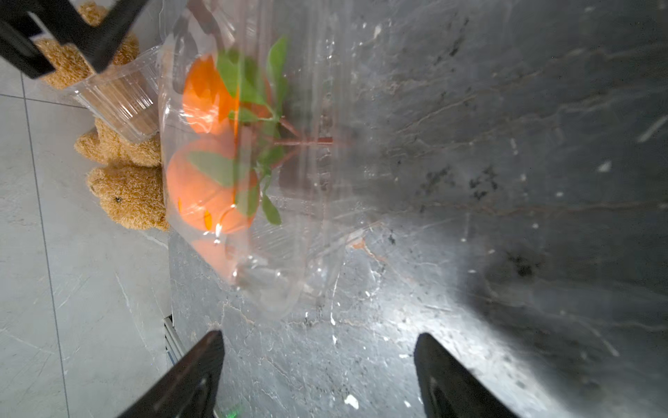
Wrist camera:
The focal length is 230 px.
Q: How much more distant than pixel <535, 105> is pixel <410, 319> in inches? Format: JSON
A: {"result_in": 1.6}
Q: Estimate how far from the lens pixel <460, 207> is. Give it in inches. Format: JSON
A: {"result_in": 4.1}
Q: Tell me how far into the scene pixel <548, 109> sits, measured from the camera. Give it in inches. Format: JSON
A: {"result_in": 3.2}
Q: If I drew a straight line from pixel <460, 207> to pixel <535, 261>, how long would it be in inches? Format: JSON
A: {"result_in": 1.2}
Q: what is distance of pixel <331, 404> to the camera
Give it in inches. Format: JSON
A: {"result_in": 6.8}
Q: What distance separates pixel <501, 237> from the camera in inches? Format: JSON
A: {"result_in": 3.7}
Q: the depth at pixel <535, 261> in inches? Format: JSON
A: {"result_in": 3.5}
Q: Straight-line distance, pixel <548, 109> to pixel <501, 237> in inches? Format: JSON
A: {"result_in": 1.8}
